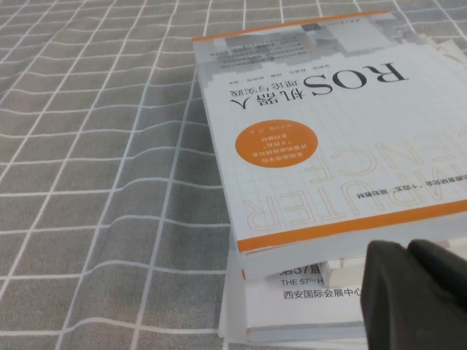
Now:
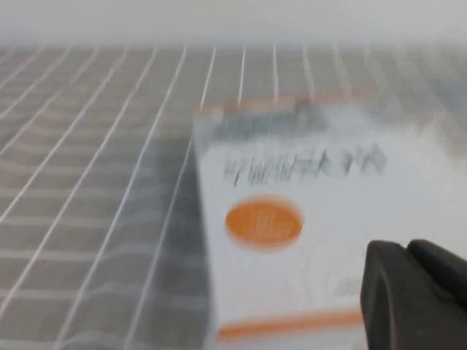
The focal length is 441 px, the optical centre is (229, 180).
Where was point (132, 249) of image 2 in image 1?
[145, 181]
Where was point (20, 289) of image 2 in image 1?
[39, 224]
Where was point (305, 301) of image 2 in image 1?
[322, 214]
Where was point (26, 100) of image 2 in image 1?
[23, 45]
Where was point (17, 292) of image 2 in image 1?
[36, 227]
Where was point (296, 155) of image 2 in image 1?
[306, 76]
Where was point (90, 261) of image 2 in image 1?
[106, 193]
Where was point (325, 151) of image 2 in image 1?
[336, 72]
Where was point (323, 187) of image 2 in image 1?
[335, 105]
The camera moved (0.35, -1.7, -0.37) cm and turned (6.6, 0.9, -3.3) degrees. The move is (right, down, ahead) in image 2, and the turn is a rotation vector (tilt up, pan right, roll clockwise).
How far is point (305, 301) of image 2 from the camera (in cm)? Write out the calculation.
Match in image 1: (322, 214)
Lens distortion: small
With the camera's turn undone = (322, 214) rotated by (-6.6, -0.9, 3.3) degrees = (313, 271)
Disparity in y = 271 - 301 = -30 px
Pixels from centre = 271 - 180 = 91 px
Depth = (focal length * move down - pixels from centre * move ahead) / disparity = (441 * (-1.7) - 91 * (-0.37)) / (-30) = (-749.7 - (-33.67)) / (-30) = -716.03 / (-30) = 23.9 cm
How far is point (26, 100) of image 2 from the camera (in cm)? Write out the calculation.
Match in image 1: (23, 45)
Lens distortion: small
With the camera's turn undone = (23, 45) rotated by (-6.6, -0.9, 3.3) degrees = (27, 87)
Disparity in y = 87 - 100 = -13 px
Pixels from centre = 87 - 180 = -93 px
Depth = (focal length * move down - pixels from centre * move ahead) / disparity = (441 * (-1.7) - (-93) * (-0.37)) / (-13) = (-749.7 - 34.41) / (-13) = -784.11 / (-13) = 60.3 cm
